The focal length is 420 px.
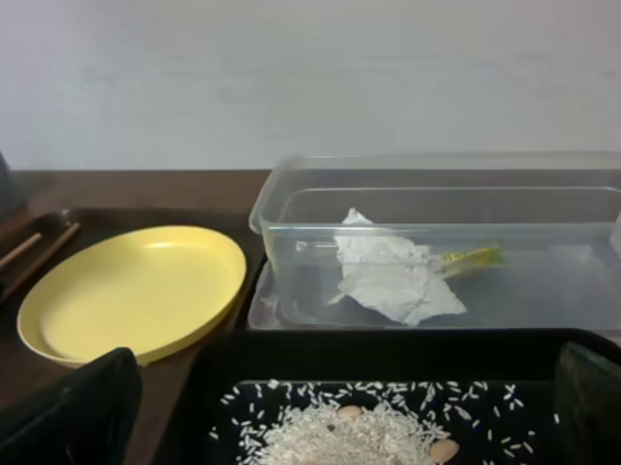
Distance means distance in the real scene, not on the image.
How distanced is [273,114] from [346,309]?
34.8cm

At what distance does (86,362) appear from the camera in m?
0.32

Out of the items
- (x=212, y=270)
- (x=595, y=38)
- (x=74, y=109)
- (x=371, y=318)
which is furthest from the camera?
(x=74, y=109)

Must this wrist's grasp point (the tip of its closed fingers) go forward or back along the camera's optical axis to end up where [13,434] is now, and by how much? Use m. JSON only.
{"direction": "back", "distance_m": 0.027}

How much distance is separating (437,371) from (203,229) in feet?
0.89

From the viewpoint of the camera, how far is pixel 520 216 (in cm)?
37.7

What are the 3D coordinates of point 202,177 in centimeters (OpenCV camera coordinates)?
(-15.5, -8.0, 61.9)

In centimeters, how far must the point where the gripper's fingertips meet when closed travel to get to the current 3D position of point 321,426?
18.4

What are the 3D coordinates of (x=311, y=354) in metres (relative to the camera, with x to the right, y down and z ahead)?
(0.001, 0.083, 0.287)

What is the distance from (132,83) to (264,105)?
0.19 meters

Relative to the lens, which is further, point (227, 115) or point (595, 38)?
point (227, 115)

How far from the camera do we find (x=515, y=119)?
0.53 m

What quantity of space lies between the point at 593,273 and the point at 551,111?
0.844ft

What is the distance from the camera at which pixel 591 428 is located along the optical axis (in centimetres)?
7.4

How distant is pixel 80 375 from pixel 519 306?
332 mm

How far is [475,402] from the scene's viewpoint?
10.32 inches

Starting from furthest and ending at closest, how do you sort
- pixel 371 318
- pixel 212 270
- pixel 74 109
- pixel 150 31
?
pixel 74 109 → pixel 150 31 → pixel 212 270 → pixel 371 318

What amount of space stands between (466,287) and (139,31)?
1.693ft

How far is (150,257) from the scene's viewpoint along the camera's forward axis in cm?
43.2

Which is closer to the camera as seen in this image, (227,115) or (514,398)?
(514,398)

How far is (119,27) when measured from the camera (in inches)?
22.03

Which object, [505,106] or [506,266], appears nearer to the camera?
[506,266]

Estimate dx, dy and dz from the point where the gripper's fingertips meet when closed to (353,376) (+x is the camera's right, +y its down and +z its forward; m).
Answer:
(0.024, 0.065, 0.192)

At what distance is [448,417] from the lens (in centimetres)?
25.5

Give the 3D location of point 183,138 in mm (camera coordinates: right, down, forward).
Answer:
(-185, -137, 623)

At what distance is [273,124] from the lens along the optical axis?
0.59 m

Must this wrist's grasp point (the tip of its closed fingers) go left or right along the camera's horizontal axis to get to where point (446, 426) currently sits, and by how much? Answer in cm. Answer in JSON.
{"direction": "right", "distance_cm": 7.7}
